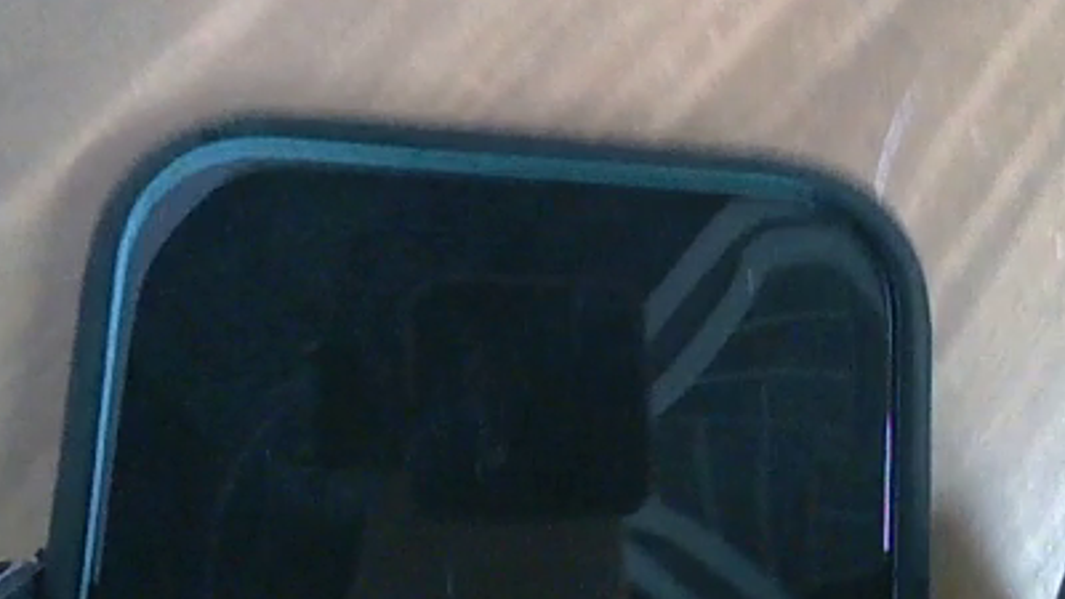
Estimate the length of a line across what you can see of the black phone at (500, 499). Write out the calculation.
Real span: about 8.1 cm
Opposite edges: (57, 499), (927, 499)
Span in pixels = 927 - 57 = 870 px
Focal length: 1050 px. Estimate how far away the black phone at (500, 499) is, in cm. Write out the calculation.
Distance = focal length * real span / span in pixels = 1050 * 8.1 / 870 = 9.8 cm
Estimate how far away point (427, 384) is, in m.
0.095
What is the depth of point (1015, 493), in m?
0.103
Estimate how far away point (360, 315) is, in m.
0.095
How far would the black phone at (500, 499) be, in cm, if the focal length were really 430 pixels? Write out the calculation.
Distance = focal length * real span / span in pixels = 430 * 8.1 / 870 = 4.0 cm
